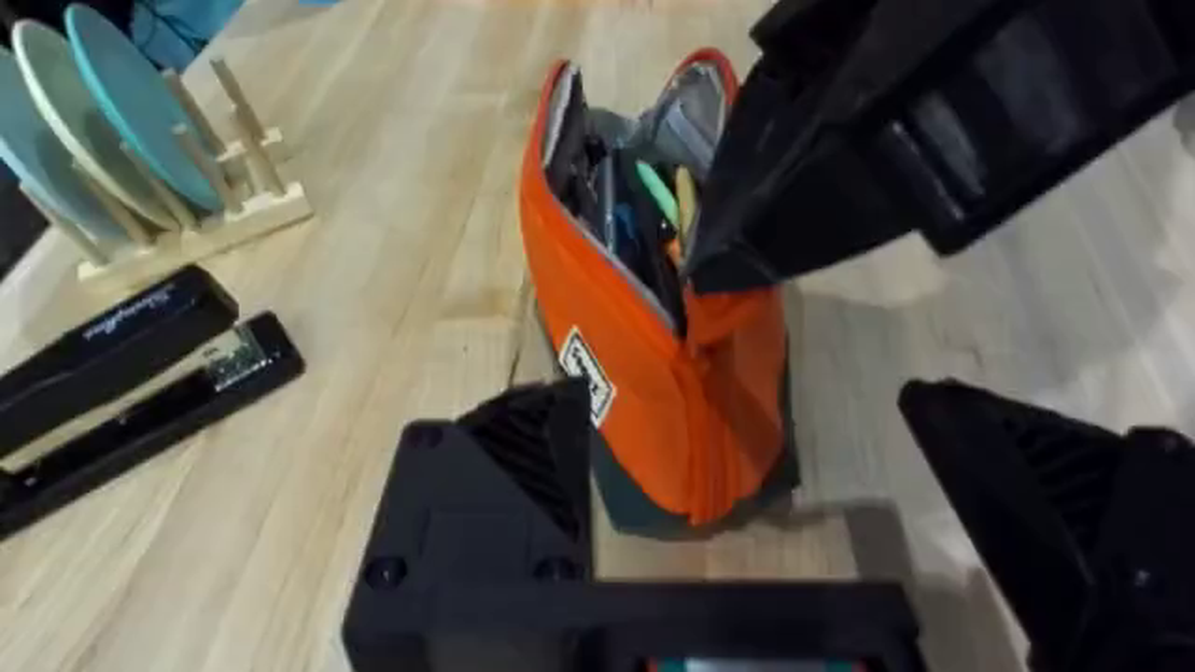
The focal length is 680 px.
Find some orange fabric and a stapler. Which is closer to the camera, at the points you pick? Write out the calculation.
Orange fabric: pixel (691, 428), depth ≈ 21.9 cm
Stapler: pixel (152, 372), depth ≈ 29.0 cm
Comparison: 21.9 < 29.0
Closer to the camera: orange fabric
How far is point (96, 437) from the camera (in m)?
0.303
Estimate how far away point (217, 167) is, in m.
0.378
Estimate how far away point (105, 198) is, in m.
0.343
